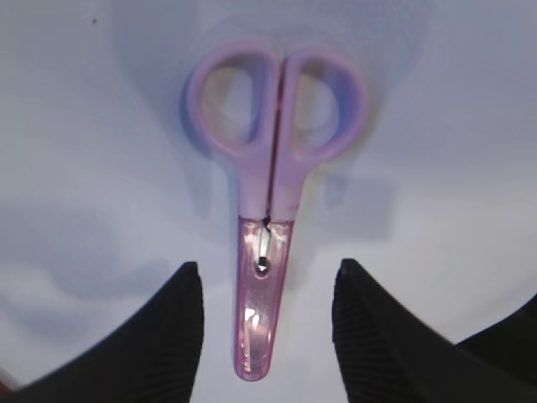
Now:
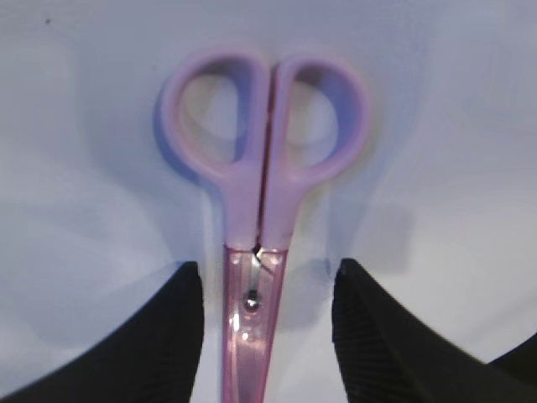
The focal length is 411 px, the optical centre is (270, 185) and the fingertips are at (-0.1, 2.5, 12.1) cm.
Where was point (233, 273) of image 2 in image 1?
[246, 240]
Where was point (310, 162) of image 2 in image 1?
[314, 145]
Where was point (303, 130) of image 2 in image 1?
[309, 116]
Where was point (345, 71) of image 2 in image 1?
[344, 65]
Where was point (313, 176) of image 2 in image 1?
[316, 157]
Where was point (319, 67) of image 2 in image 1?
[321, 62]
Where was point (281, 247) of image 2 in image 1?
[288, 218]
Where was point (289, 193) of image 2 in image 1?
[295, 171]
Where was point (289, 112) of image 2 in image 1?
[296, 100]
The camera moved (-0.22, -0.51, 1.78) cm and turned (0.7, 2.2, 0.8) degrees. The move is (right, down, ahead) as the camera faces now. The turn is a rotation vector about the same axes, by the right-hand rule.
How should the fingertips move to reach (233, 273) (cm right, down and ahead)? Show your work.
In image 1: (246, 240)
Lens distortion: small
With the camera's turn undone = (246, 240) rotated by (-0.7, -2.2, -0.8) degrees = (231, 246)
Disparity in y = 246 - 273 = -27 px
Pixels from centre = 246 - 185 = 61 px
Depth = (focal length · move down - pixels from centre · move ahead) / disparity = (411 · (-0.51) - 61 · 1.78) / (-27) = (-209.61 - 108.58) / (-27) = -318.19 / (-27) = 11.8 cm
Right of the camera = (x - centre x) · depth / focal length = (233 - 270) · 11.8 / 411 = -1.1 cm
Down from the camera = (y - centre y) · depth / focal length = (273 - 185) · 11.8 / 411 = 2.5 cm
Offset = (right, down, depth) - fingertips = (-1.1, 2.5, 11.8) - (-0.1, 2.5, 12.1) = (-1.0, 0.0, -0.3) cm
Would the fingertips close on that exact spot? yes
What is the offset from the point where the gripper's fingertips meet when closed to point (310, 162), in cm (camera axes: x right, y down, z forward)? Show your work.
In image 1: (314, 145)
Lens distortion: small
With the camera's turn undone = (314, 145) rotated by (-0.7, -2.2, -0.8) degrees = (298, 150)
Disparity in x = 298 - 310 = -12 px
Pixels from centre = 298 - 270 = 28 px
Depth = (focal length · move right - pixels from centre · move ahead) / disparity = (411 · (-0.22) - 28 · 1.78) / (-12) = (-90.42 - 49.84) / (-12) = -140.26 / (-12) = 11.7 cm
Right of the camera = (x - centre x) · depth / focal length = (310 - 270) · 11.7 / 411 = 1.1 cm
Down from the camera = (y - centre y) · depth / focal length = (162 - 185) · 11.7 / 411 = -0.7 cm
Offset = (right, down, depth) - fingertips = (1.1, -0.7, 11.7) - (-0.1, 2.5, 12.1) = (1.2, -3.2, -0.4) cm
Would the fingertips close on that exact spot? no
